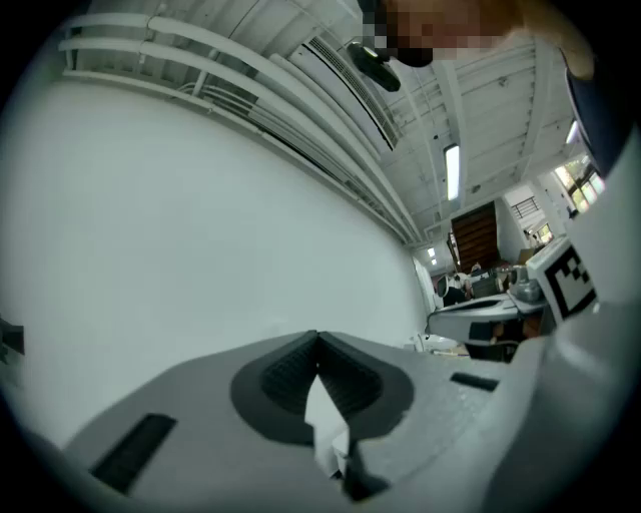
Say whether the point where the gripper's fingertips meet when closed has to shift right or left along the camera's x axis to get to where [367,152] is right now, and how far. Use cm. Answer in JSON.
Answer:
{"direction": "right", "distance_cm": 47.1}

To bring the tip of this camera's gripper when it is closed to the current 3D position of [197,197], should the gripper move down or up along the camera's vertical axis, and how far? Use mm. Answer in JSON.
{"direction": "up", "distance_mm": 317}

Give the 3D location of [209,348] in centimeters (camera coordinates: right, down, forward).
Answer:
(-38.9, 31.8, 40.6)

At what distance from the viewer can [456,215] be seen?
2.91 metres

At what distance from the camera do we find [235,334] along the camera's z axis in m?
0.49

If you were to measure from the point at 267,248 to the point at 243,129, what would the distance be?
1.05m

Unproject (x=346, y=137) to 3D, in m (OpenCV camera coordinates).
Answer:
(0.219, -1.090, 1.165)

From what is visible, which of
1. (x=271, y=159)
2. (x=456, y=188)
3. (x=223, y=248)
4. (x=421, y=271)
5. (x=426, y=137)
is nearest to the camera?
(x=223, y=248)

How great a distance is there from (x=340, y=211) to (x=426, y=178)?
187.2cm

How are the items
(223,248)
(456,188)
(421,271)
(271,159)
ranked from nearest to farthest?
(223,248)
(271,159)
(456,188)
(421,271)

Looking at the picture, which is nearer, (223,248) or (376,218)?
(223,248)

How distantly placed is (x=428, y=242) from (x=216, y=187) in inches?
196.16

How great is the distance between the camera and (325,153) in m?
1.34

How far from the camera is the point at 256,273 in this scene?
0.65m

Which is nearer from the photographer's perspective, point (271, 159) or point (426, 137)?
point (271, 159)

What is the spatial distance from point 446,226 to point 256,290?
485.6 cm

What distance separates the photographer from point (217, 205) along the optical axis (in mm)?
608

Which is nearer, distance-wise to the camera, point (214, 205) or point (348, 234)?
point (214, 205)

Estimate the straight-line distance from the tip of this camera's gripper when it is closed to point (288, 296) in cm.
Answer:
66.0

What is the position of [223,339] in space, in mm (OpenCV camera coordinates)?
(-357, 300, 453)

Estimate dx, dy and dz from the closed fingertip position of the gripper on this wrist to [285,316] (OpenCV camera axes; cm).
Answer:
(-17.8, 22.8, 56.6)

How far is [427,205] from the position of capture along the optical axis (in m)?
2.74

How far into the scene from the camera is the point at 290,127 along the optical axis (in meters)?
1.02

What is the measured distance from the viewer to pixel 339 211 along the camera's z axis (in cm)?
152.1

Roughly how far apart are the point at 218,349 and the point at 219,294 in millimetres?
203

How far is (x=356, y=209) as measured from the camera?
191.5cm

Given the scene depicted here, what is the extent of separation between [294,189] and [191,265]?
89.3 centimetres
